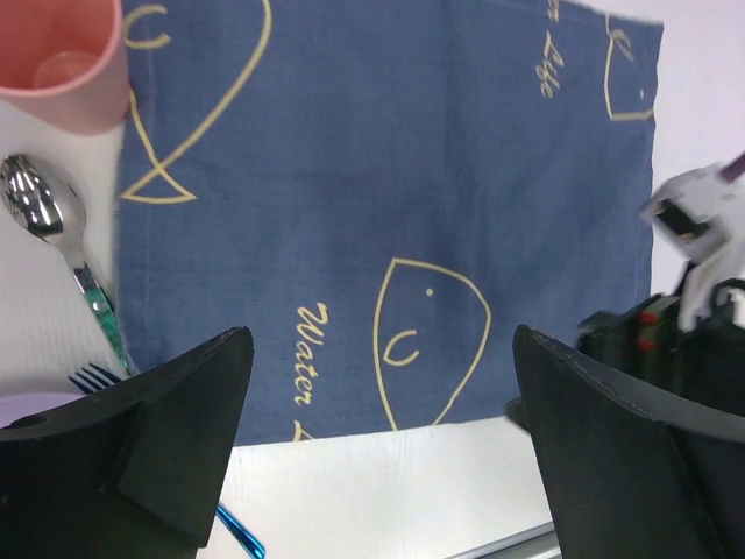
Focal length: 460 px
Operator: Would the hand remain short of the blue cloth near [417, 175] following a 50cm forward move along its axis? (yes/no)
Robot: No.
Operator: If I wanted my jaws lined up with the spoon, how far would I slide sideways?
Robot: Should be 22.7cm left.
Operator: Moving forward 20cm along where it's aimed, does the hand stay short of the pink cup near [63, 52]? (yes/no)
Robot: Yes.
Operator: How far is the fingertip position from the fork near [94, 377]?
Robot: 28.2cm, roughly.
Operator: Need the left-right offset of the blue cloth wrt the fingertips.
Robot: I'd say 3.2cm right.
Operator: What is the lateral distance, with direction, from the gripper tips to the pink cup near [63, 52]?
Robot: Best guess: 22.2cm left.
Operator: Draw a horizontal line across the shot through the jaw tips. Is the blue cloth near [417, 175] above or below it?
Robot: In the shot, the blue cloth near [417, 175] is above the jaw tips.
